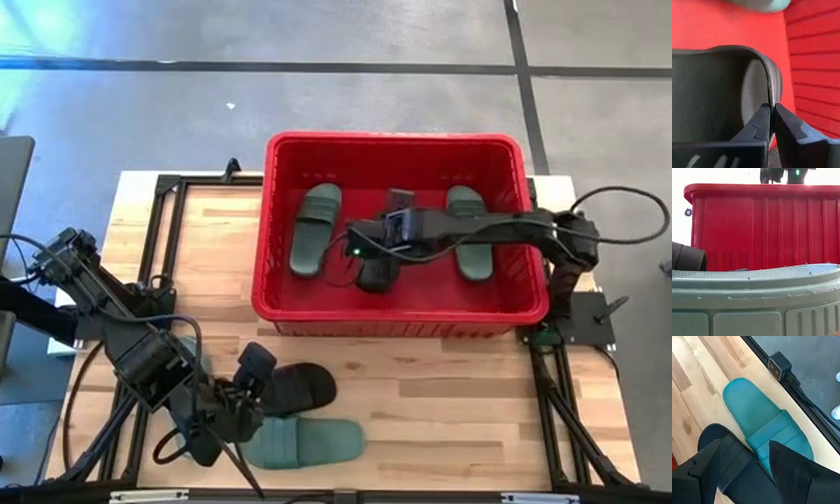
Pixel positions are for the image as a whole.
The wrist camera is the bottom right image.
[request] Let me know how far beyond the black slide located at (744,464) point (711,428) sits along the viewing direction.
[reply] 4.6 cm, approximately.
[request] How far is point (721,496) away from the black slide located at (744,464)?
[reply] I'd say 10.4 cm.
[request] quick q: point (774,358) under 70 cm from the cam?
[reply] yes
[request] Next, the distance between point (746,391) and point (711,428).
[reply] Straight line: 11.6 cm.
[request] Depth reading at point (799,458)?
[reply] Roughly 8.0 cm from the viewpoint.
